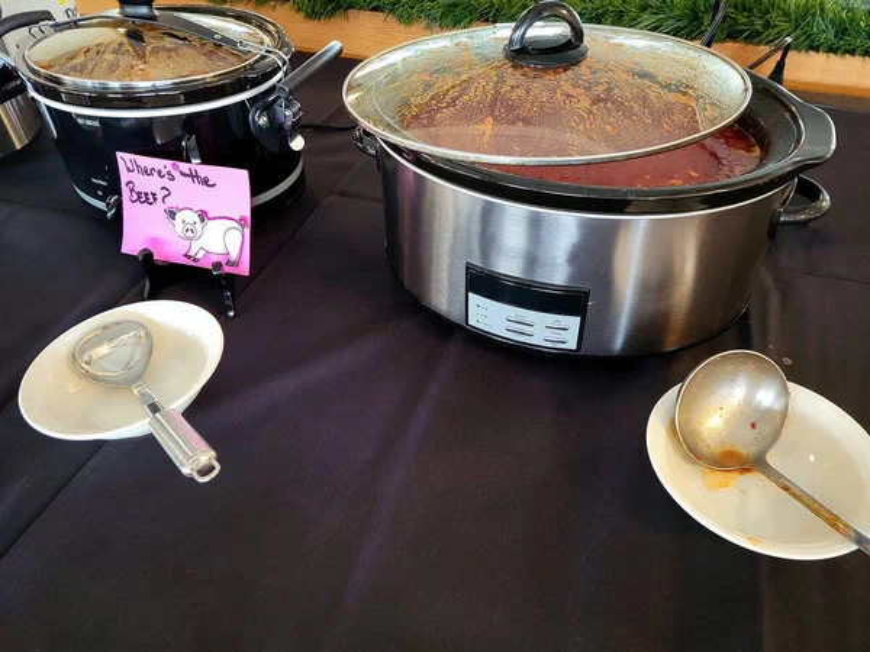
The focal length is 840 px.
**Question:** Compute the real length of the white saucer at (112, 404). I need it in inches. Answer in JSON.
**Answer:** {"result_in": 6.9}

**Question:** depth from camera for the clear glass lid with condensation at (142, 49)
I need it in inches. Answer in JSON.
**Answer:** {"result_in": 32.0}

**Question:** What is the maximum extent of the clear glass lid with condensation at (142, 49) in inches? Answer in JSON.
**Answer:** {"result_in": 9.3}

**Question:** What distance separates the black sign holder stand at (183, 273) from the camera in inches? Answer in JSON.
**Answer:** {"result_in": 33.8}

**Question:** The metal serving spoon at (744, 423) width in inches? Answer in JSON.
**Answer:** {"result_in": 3.5}

